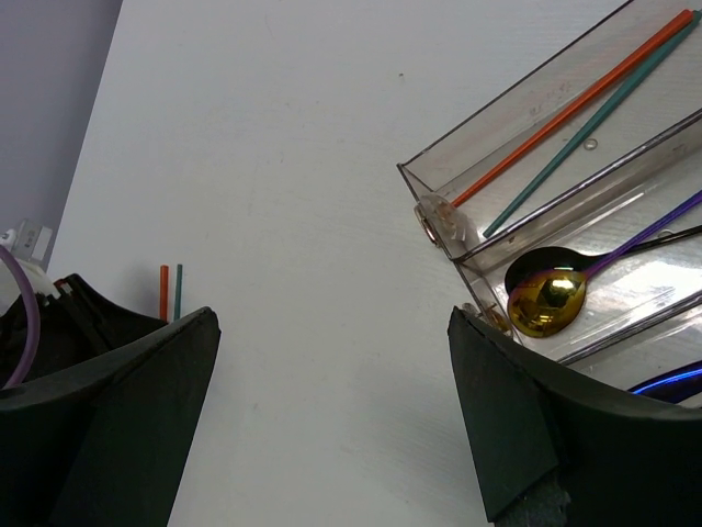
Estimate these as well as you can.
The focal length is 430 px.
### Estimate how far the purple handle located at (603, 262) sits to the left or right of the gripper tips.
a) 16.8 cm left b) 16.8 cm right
b

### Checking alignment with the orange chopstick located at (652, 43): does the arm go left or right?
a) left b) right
b

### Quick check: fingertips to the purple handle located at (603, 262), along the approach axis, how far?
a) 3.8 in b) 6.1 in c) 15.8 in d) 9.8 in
a

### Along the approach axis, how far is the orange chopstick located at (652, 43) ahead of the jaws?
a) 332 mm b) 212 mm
b

